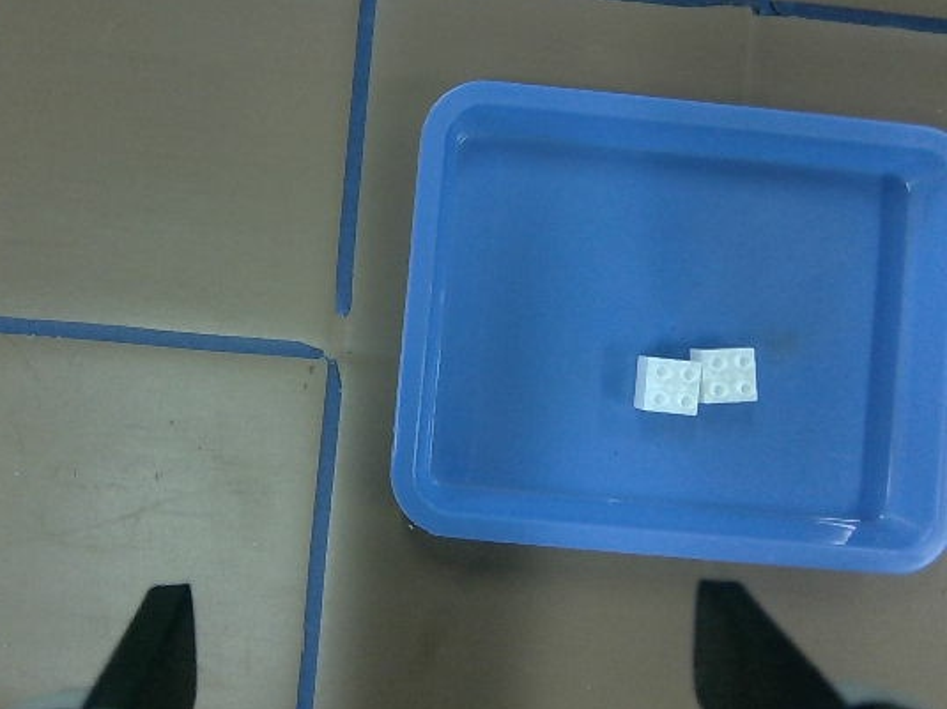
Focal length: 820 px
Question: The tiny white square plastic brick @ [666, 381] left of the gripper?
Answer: no

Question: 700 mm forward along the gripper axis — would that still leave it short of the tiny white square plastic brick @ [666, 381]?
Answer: no

